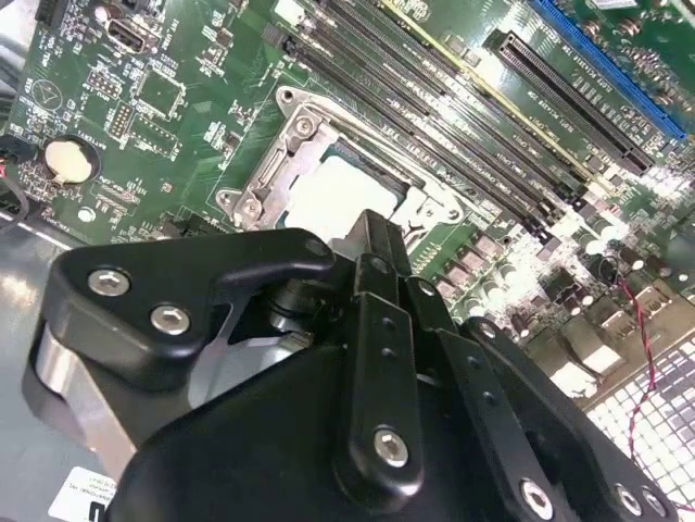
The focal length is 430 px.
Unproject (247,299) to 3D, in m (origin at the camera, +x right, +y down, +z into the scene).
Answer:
(-0.022, 0.009, 0.097)

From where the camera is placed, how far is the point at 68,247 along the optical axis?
21.4 centimetres

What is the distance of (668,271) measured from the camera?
21.4cm

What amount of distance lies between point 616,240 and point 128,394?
0.761 ft

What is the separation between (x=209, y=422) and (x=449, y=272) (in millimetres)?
177

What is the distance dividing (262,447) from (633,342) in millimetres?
230

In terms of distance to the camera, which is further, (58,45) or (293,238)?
(58,45)

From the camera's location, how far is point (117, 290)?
0.231ft

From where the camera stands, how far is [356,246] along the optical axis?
0.141m

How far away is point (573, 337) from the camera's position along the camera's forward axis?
0.766ft

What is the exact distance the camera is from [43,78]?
18.2cm

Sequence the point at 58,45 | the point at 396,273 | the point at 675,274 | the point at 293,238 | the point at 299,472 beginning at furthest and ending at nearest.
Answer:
the point at 675,274
the point at 58,45
the point at 396,273
the point at 293,238
the point at 299,472

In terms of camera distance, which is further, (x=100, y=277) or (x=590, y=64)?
(x=590, y=64)

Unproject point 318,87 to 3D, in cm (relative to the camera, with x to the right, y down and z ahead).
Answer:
(-1.2, -7.3, 18.3)

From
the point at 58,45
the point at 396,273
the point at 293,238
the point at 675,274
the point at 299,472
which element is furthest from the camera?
the point at 675,274

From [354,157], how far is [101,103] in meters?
0.113

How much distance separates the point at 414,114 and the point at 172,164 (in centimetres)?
11.3

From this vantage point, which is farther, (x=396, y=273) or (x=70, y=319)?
(x=396, y=273)

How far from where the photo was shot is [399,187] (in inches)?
7.92

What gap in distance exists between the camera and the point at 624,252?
8.62 inches

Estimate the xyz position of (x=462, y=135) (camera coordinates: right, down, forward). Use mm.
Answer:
(52, -55, 191)

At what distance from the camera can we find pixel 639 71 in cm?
15.8

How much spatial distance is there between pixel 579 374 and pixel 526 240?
7.7 centimetres
